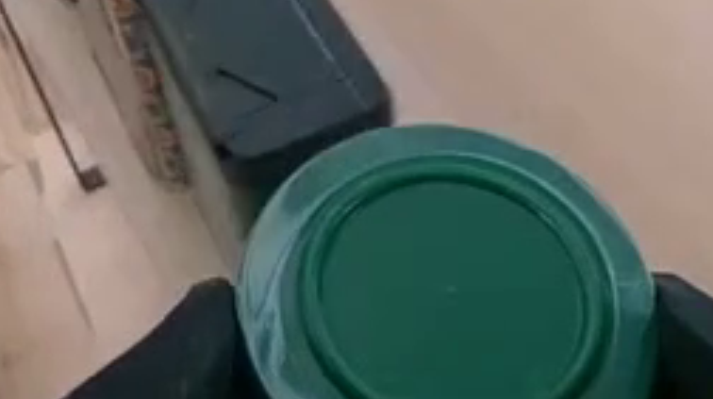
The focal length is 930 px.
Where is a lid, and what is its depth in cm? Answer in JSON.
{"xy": [445, 301], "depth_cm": 9.4}
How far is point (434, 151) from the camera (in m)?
0.103
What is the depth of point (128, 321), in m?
0.384
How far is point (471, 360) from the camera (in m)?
0.090
